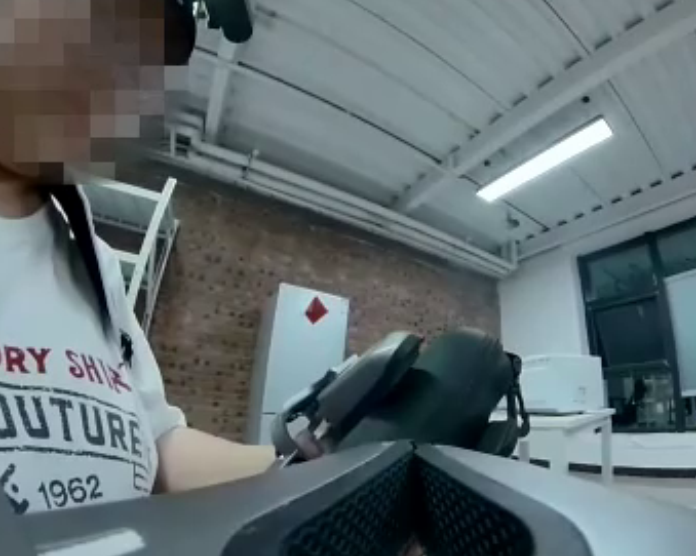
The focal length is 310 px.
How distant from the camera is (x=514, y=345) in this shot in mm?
3585

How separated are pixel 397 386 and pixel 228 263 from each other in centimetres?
274.9

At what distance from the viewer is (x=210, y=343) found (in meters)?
2.457

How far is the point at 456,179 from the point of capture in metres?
2.825

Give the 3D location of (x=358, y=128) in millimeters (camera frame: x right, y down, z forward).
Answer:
(53, -1261, 2492)

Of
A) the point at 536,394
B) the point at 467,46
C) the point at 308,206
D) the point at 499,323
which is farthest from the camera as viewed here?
the point at 499,323

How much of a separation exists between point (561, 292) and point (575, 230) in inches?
30.32

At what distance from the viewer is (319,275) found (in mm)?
2985

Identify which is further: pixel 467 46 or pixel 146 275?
pixel 146 275

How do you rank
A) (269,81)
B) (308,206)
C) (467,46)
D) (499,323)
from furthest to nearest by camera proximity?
(499,323) > (308,206) > (269,81) > (467,46)

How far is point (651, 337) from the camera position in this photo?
216.3 cm

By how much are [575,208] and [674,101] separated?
1.592 metres

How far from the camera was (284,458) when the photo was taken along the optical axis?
184mm

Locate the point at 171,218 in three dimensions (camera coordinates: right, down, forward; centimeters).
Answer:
(-137.8, -45.5, 233.0)

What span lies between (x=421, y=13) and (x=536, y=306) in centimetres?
338.0

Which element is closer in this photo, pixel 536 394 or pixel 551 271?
pixel 536 394

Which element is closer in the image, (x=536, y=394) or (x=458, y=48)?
(x=536, y=394)

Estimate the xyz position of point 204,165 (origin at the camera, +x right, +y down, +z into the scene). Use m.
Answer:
(-1.253, -0.954, 2.572)

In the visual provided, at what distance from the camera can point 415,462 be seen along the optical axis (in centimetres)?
9.4

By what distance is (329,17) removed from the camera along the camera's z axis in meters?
1.651

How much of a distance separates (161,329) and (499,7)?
320.8 centimetres

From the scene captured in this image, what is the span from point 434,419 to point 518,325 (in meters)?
4.120

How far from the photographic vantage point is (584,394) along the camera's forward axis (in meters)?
1.020
